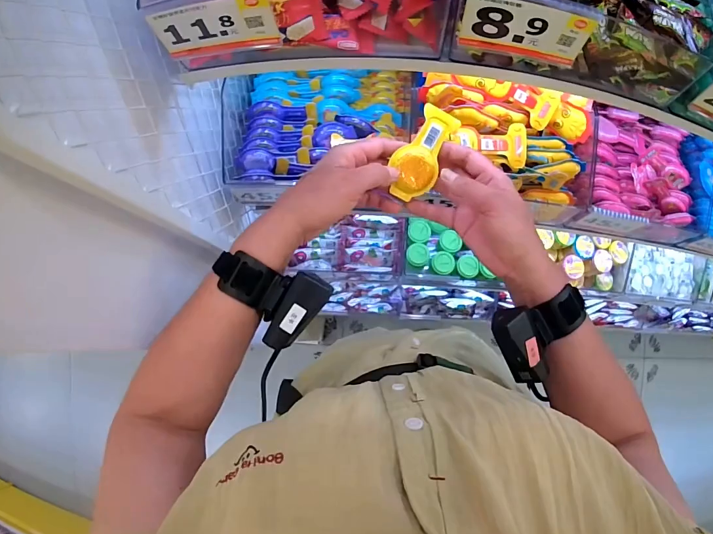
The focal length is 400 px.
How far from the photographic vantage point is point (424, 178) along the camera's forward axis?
0.362 metres

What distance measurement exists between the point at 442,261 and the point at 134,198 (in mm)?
507

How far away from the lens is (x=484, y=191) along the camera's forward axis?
0.324 meters

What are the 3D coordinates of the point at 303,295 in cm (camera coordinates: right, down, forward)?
(-4.4, 2.3, 33.0)

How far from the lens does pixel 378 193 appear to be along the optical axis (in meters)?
0.382

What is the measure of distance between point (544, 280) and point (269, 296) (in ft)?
0.762

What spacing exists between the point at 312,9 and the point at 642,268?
0.751m

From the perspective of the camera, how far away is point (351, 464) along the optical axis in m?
0.181

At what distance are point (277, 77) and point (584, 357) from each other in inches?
19.19

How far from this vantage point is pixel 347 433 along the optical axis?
201mm

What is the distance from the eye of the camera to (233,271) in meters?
0.310

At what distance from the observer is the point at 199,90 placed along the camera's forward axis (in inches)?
15.27

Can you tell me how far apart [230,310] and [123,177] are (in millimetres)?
136

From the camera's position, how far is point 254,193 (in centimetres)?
47.6

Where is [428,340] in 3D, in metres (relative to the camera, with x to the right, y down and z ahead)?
(0.080, 0.081, 0.438)

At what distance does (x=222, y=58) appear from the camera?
288mm

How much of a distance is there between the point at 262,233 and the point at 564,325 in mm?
264

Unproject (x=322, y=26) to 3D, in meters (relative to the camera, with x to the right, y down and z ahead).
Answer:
(-0.023, -0.183, 0.264)
